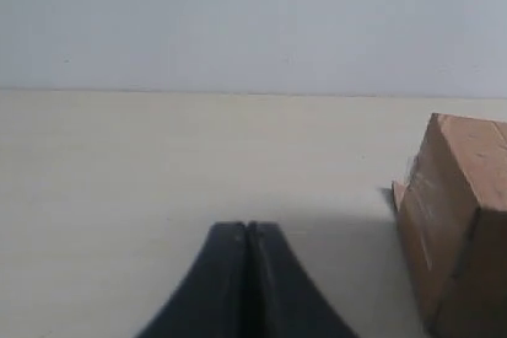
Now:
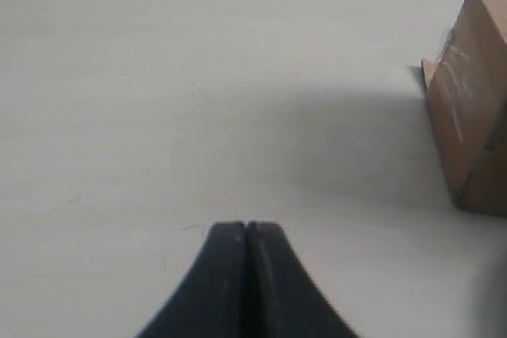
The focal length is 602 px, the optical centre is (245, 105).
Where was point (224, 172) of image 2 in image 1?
hidden
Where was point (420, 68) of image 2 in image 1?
[391, 190]
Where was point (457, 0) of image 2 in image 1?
[424, 122]
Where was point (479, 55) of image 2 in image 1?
[441, 184]
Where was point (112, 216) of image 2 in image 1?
out of view
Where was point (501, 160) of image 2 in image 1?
[468, 289]
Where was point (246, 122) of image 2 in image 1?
hidden
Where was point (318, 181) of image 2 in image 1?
hidden
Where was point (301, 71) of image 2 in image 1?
[276, 195]
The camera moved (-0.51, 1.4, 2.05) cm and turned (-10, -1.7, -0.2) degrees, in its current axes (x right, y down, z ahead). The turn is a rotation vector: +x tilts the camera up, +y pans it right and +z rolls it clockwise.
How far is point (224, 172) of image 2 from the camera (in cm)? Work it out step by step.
Same point in image 1: hidden, so can't triangulate
Depth ≈ 39.9 cm
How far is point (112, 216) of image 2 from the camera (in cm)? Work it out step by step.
Same point in image 1: out of view, so can't triangulate
Depth ≈ 35.6 cm
